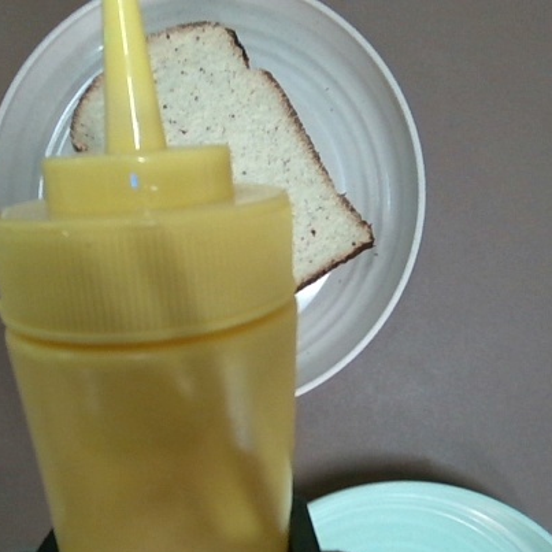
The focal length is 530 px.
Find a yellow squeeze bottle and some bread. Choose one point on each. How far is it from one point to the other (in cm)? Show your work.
Yellow squeeze bottle: at (147, 284), depth ≈ 7.9 cm
Bread: at (217, 102), depth ≈ 24.4 cm
Offset across the image ≈ 9.9 cm
Depth offset = 24.4 − 7.9 = 16.5 cm
Distance = √(offset across the image² + depth offset²) = √(9.9² + 16.5²) = 19.2 cm
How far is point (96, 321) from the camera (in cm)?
8.1
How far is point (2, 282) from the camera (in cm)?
8.8
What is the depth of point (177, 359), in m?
0.084
